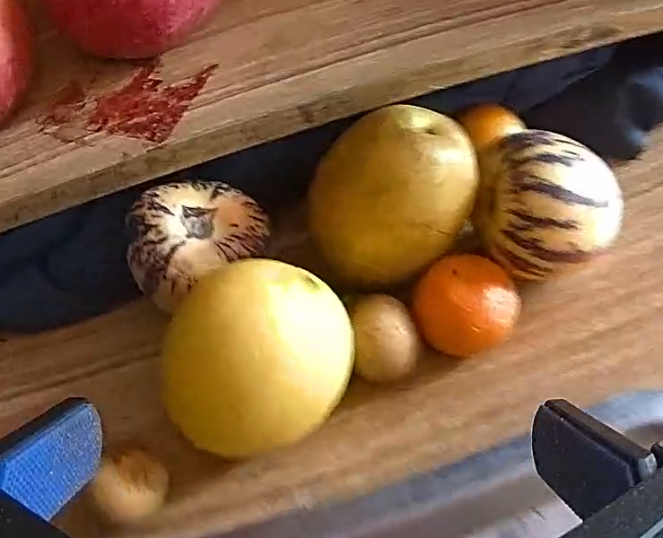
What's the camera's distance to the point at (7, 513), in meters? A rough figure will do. 0.07 m
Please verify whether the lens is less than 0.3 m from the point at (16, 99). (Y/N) Y
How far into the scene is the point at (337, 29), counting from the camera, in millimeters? 229 mm
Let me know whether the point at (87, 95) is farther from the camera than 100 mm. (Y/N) Y
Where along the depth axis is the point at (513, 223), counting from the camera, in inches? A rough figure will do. 8 in
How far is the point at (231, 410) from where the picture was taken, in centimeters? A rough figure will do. 19 cm
